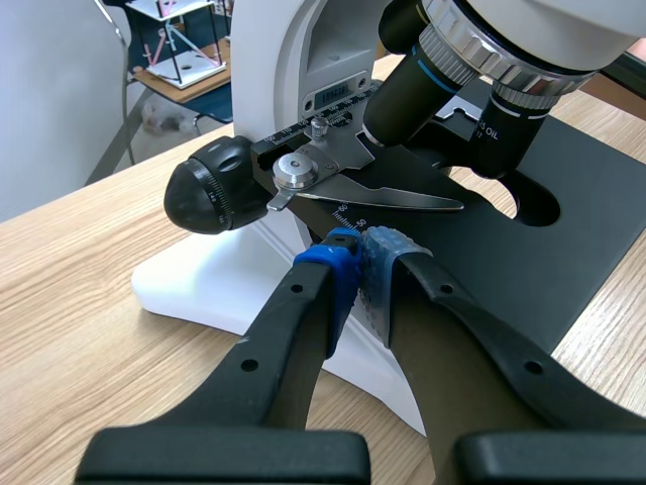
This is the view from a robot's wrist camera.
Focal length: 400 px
proximity winner the objective lenses at (424,82) vs the stage clip at (375,193): objective lenses
the objective lenses at (424,82) est. width (metres): 0.020
the objective lenses at (424,82) tip-to-tip length (metres): 0.043
